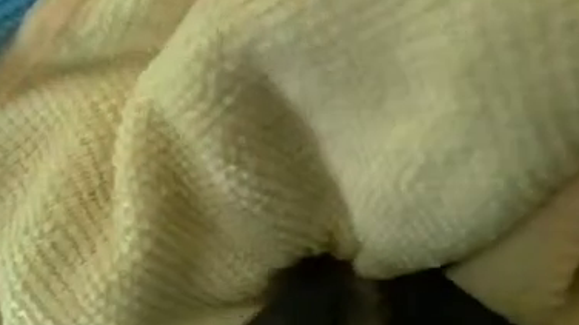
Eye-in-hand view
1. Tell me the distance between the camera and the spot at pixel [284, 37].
around 73 mm
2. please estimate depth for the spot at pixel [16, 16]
around 92 mm
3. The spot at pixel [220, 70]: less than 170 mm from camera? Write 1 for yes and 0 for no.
1
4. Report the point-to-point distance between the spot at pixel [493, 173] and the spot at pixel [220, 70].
around 43 mm
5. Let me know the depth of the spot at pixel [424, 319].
around 71 mm
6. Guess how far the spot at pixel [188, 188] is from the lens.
around 82 mm
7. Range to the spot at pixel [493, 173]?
around 72 mm
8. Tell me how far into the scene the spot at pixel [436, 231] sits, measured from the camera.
around 76 mm
